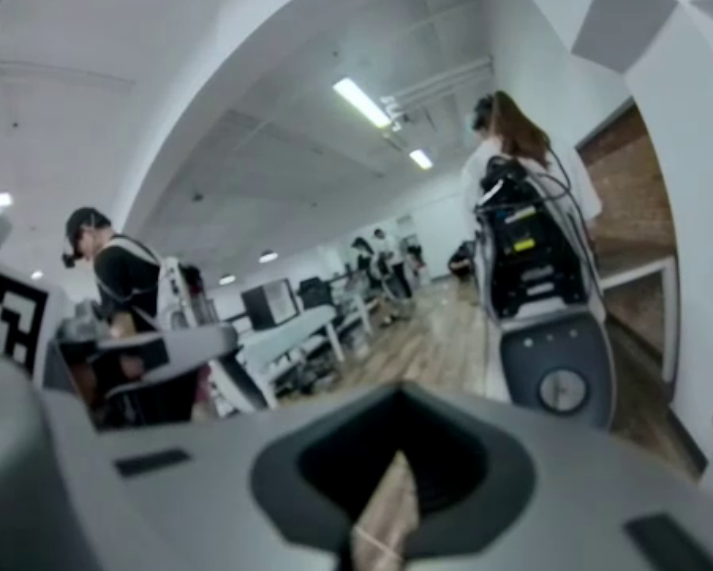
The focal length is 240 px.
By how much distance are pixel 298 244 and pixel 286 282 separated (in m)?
3.47

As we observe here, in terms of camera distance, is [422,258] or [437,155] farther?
[422,258]

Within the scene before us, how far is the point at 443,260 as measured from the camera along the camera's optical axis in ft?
19.48

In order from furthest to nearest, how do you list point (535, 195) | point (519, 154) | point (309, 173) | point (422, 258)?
point (422, 258)
point (309, 173)
point (519, 154)
point (535, 195)

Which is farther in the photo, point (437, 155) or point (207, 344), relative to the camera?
point (437, 155)

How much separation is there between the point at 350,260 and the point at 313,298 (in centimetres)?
279.6

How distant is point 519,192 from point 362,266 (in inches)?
133.65

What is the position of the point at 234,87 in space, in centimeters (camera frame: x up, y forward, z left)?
(95.5, 92.3, 64.9)

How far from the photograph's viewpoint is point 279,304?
8.876ft

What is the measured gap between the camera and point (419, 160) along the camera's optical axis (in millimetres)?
4688

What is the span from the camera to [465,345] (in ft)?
7.32

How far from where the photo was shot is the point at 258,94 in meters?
2.22

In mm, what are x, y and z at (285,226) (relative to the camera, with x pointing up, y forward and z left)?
(1523, 6182, 1910)

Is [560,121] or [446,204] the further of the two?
[446,204]

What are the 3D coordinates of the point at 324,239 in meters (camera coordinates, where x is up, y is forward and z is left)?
(1.185, 6.151, 0.837)

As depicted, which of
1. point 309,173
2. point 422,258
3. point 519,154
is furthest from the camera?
point 422,258

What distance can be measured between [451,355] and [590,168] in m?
1.99

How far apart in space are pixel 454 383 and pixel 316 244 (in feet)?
16.79

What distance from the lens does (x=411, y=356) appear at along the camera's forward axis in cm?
249.1

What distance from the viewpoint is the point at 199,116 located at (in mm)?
1026

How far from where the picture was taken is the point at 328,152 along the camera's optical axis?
410.0 centimetres

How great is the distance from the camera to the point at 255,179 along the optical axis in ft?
13.59

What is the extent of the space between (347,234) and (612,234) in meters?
5.57
